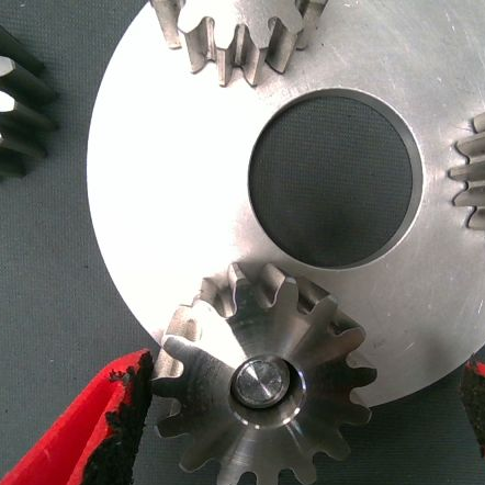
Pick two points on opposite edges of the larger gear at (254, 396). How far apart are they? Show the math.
True size ≈ 4.5 cm
Endpoints: (218, 461), (316, 287)
Size in pixels = √((316 - 218)² + (461 - 287)²) = 200 px
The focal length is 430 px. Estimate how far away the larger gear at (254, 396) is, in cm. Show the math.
Depth = focal length × true size / size in pixels = 430 × 4.5 / 200 = 9.7 cm
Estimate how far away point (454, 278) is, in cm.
13.5
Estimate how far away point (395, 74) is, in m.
0.122
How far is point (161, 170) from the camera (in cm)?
11.6
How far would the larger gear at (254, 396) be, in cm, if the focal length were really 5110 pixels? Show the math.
Depth = focal length × true size / size in pixels = 5110 × 4.5 / 200 = 115.0 cm
